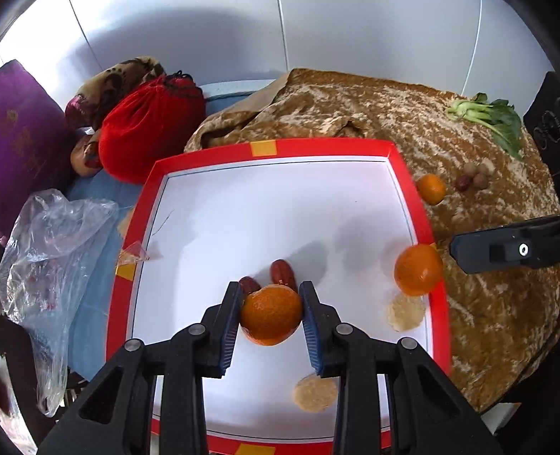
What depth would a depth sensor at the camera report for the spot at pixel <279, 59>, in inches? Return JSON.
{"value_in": 12}
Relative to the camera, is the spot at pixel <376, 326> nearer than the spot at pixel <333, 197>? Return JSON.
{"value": true}
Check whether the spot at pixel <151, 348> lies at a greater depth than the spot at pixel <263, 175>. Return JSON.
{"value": false}
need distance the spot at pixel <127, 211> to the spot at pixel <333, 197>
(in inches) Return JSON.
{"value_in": 10}
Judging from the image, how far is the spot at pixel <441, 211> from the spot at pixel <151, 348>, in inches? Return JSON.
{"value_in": 11}
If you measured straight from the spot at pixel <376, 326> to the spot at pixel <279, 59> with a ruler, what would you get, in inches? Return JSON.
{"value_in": 17}
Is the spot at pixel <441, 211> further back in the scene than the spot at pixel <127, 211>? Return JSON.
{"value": false}
